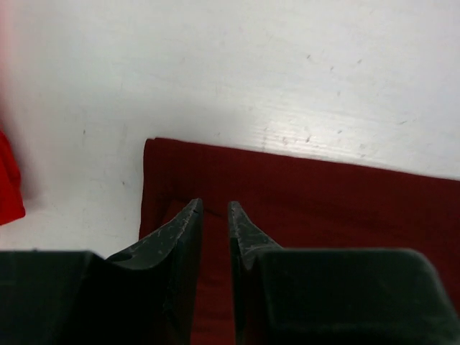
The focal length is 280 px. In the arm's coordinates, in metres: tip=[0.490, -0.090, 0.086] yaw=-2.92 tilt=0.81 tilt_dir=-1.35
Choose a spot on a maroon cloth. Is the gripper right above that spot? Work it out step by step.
Maroon cloth: pixel (309, 203)
Going straight down, the gripper lands at: (218, 190)
Gap right in the image ≈ 0.070 m
Gap up in the image ≈ -0.009 m
Image right, in the arm's axes = (cos(yaw), sin(yaw)) = (cos(-2.92), sin(-2.92)) = (-0.976, -0.220)
Image up, in the arm's axes = (-sin(yaw), cos(yaw)) = (0.220, -0.976)
Move = gap right × image right + gap up × image up = 0.070 × (-0.976, -0.220) + (-0.009) × (0.220, -0.976) = (-0.070, -0.007) m
Target = tip + move = (0.490, -0.090) + (-0.070, -0.007) = (0.420, -0.097) m
Distance to move = √((-0.070)² + (-0.007)²) = 0.070 m
Lined up (within 0.02 m)? 0.070 ≥ 0.02, so no
